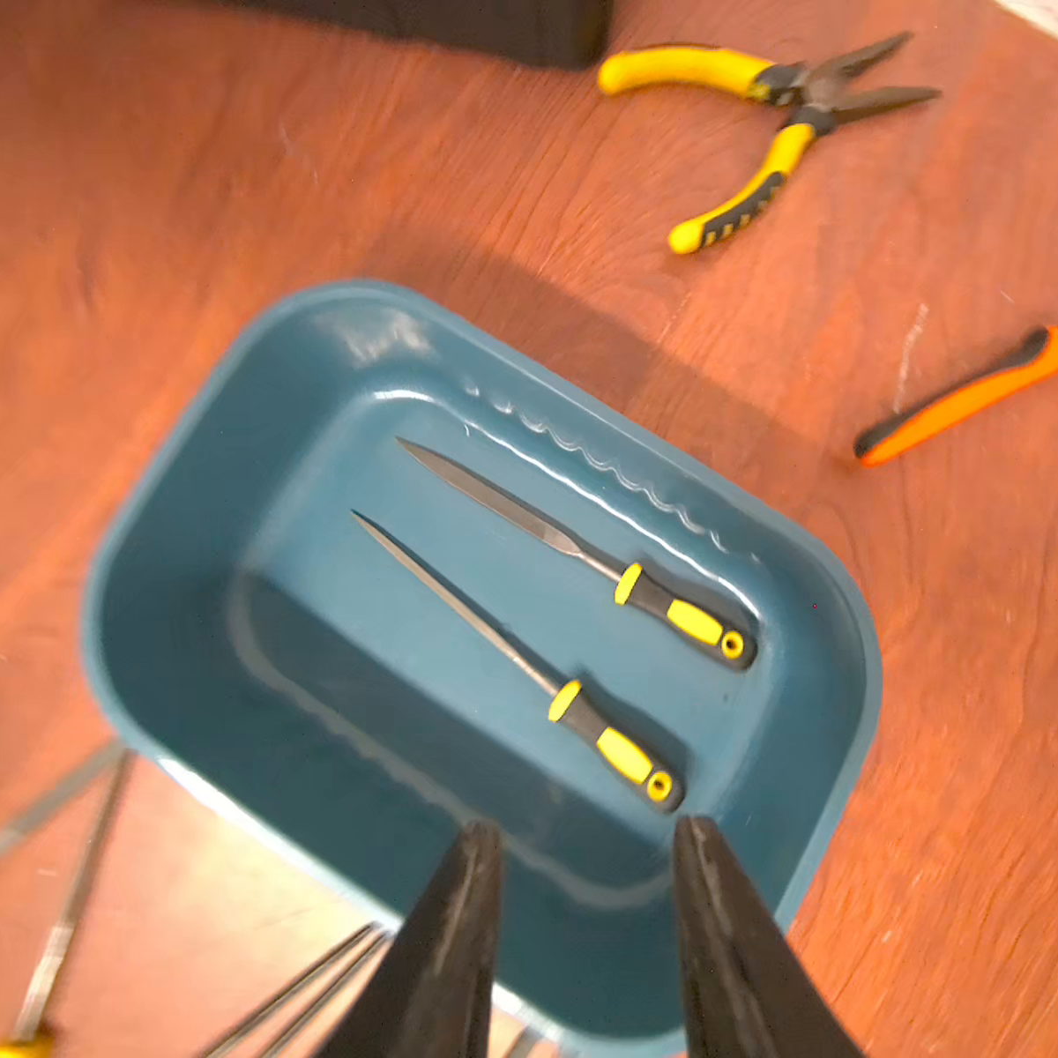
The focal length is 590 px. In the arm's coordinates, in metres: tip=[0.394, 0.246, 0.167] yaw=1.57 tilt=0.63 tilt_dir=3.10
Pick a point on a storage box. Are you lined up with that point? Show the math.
Storage box: pixel (176, 566)
Where the gripper would land if it went straight down: (588, 722)
Error right in the picture: about -0.153 m
Error up in the picture: about 0.053 m
Picture right, in the arm's axes = (cos(yaw), sin(yaw)) = (cos(1.57), sin(1.57)) = (0.001, 1.000)
Picture up, in the arm's axes = (-sin(yaw), cos(yaw)) = (-1.000, 0.001)
Move = error right * picture right + error up * picture up = -0.153 * (0.001, 1.000) + 0.053 * (-1.000, 0.001) = (-0.053, -0.153) m
Target = tip + move = (0.394, 0.246) + (-0.053, -0.153) = (0.341, 0.093) m
Distance to move = sqrt((-0.053)^2 + (-0.153)^2) = 0.162 m
Lined up (within 0.02 m)? 0.162 >= 0.02, so no
